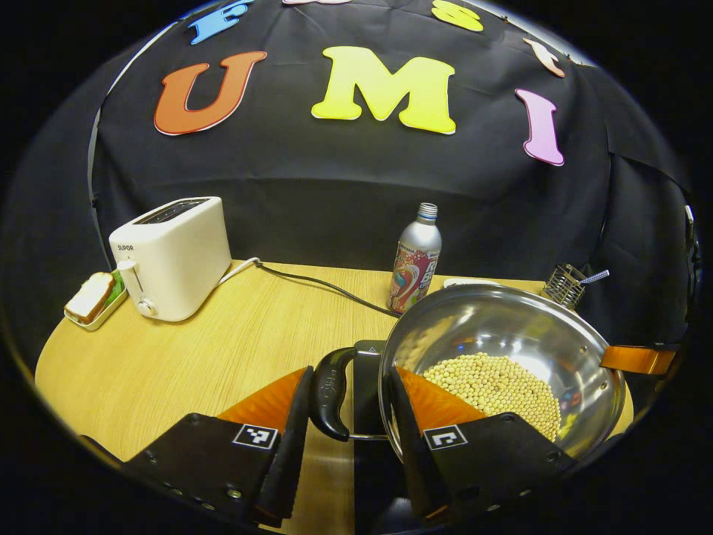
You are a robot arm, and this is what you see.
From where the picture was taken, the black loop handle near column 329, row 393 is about 4.6 inches away.
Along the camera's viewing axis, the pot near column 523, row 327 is 8.2 inches out.
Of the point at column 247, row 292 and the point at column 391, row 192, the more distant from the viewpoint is the point at column 391, row 192.
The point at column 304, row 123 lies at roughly 16.4 inches from the camera.
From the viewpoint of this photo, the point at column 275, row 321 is 12.1 inches away.
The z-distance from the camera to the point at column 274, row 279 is 15.8 inches.
